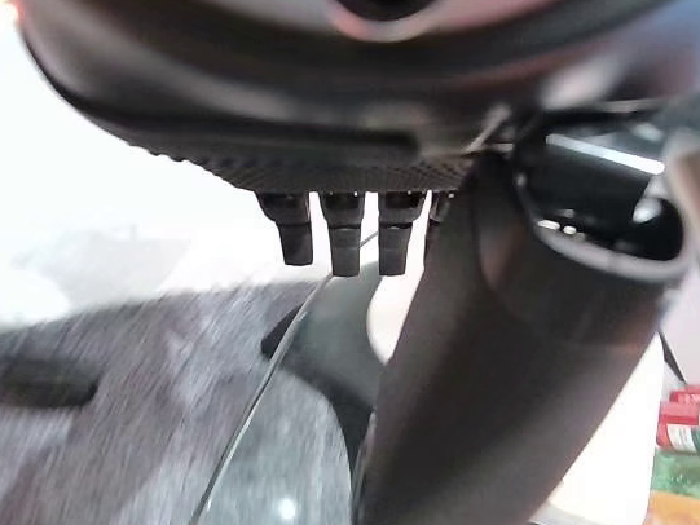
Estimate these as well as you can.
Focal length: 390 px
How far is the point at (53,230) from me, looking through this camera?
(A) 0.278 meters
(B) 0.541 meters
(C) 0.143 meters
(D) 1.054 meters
B
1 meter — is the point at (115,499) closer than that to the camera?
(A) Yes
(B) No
A
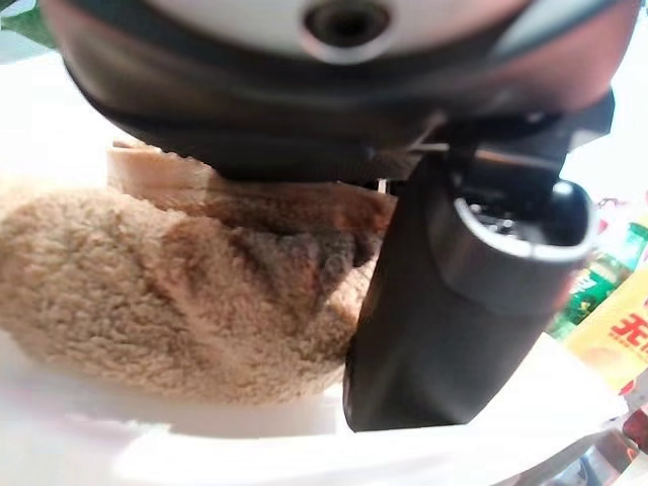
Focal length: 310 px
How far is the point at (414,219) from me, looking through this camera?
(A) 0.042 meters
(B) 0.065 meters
B
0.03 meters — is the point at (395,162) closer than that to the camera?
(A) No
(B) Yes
A
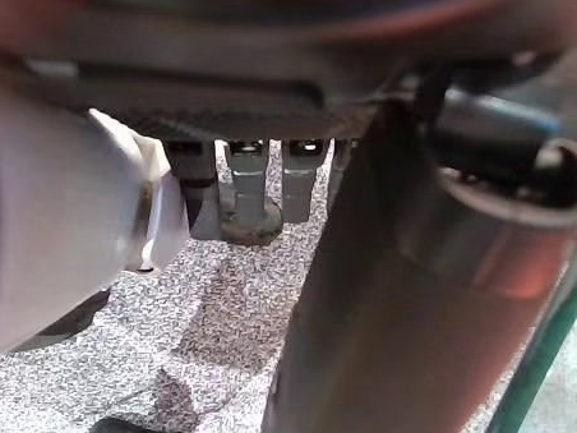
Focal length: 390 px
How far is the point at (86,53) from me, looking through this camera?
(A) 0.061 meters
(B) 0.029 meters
A
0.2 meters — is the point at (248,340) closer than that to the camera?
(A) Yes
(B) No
B
